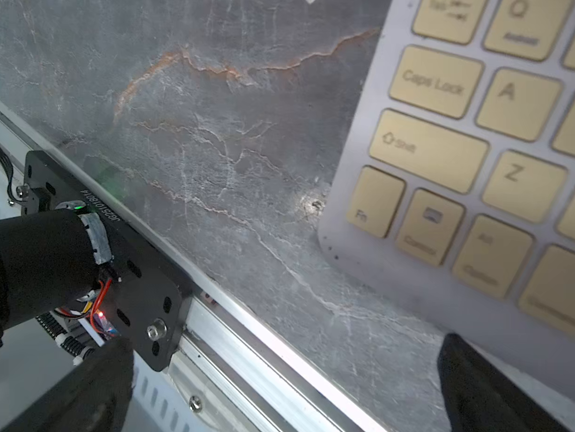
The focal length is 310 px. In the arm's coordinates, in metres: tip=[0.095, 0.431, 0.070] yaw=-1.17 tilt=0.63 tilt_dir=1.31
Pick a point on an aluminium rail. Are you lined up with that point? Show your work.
Aluminium rail: pixel (282, 372)
Going straight down, the gripper lands at: (351, 289)
Error right in the picture: about -0.038 m
Error up in the picture: about -0.051 m
Picture right, in the arm's axes = (cos(yaw), sin(yaw)) = (cos(-1.17), sin(-1.17)) = (0.390, -0.921)
Picture up, in the arm's axes = (-sin(yaw), cos(yaw)) = (0.921, 0.390)
Move = error right * picture right + error up * picture up = -0.038 * (0.390, -0.921) + (-0.051) * (0.921, 0.390) = (-0.062, 0.015) m
New position = tip + move = (0.095, 0.431) + (-0.062, 0.015) = (0.033, 0.446) m
Distance to move = sqrt((-0.062)^2 + 0.015^2) = 0.064 m
Lined up (within 0.02 m)? 0.064 >= 0.02, so no
